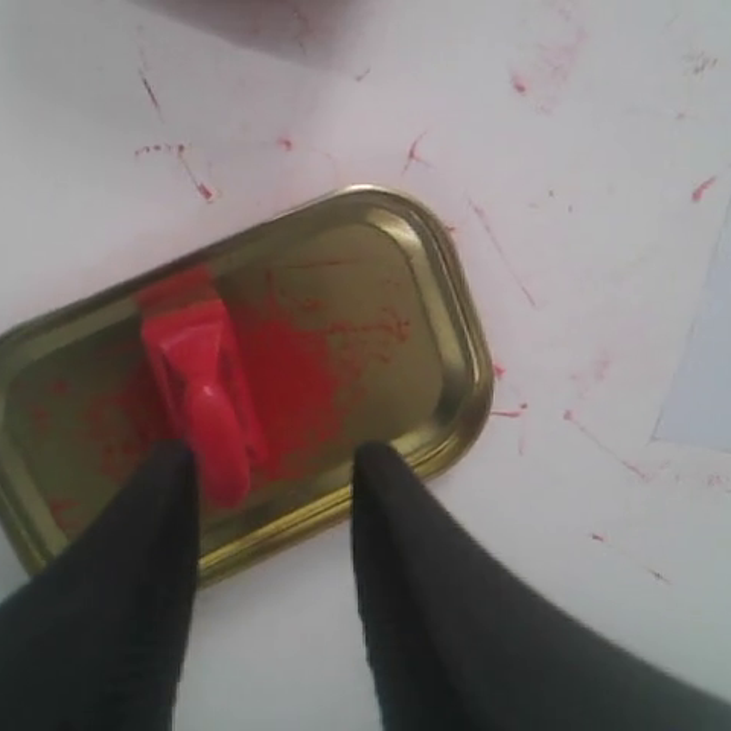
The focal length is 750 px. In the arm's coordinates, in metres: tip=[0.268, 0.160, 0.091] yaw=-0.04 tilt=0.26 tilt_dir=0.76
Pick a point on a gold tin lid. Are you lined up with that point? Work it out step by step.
Gold tin lid: pixel (344, 293)
Spot straight below the gripper: (235, 458)
Gap right in the image: about 0.038 m
Gap up in the image: about 0.029 m
Image right, in the arm's axes = (cos(yaw), sin(yaw)) = (cos(-0.04), sin(-0.04)) = (0.999, -0.040)
Image up, in the arm's axes = (-sin(yaw), cos(yaw)) = (0.040, 0.999)
Move = gap right * image right + gap up * image up = 0.038 * (0.999, -0.040) + 0.029 * (0.040, 0.999) = (0.039, 0.027) m
Target = tip + move = (0.268, 0.160) + (0.039, 0.027) = (0.307, 0.187) m
Distance to move = sqrt(0.039^2 + 0.027^2) = 0.047 m
Lined up (within 0.02 m)? 0.047 >= 0.02, so no
